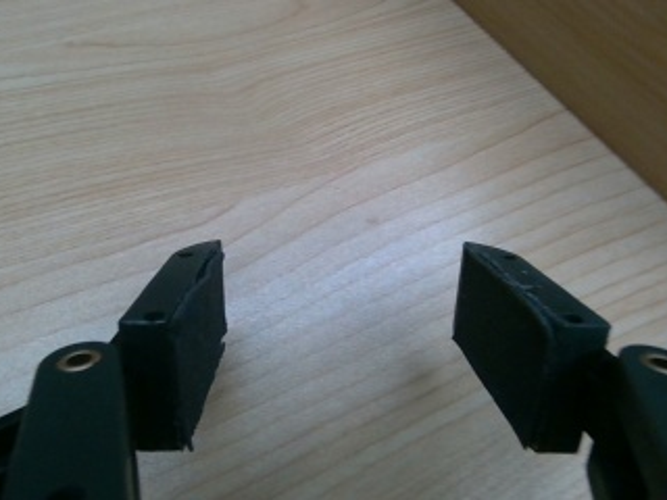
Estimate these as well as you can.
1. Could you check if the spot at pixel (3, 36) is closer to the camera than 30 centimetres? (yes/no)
Yes
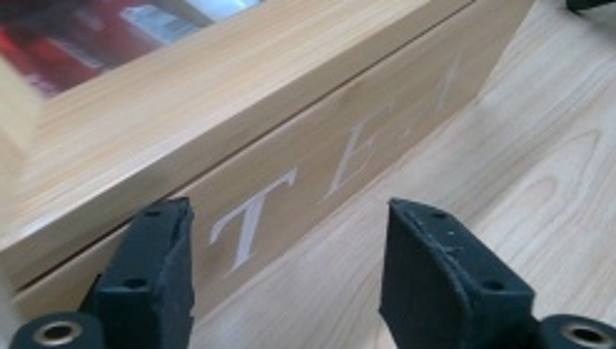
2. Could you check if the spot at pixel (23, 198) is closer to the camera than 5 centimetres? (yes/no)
No
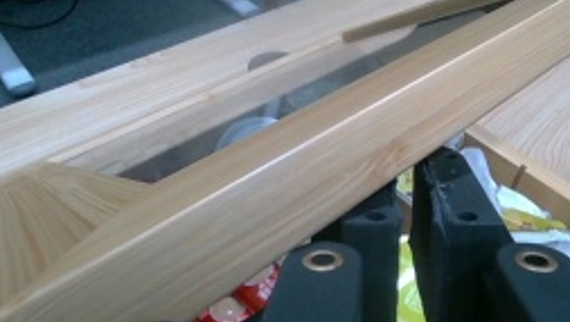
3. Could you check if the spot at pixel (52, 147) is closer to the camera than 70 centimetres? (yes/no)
Yes
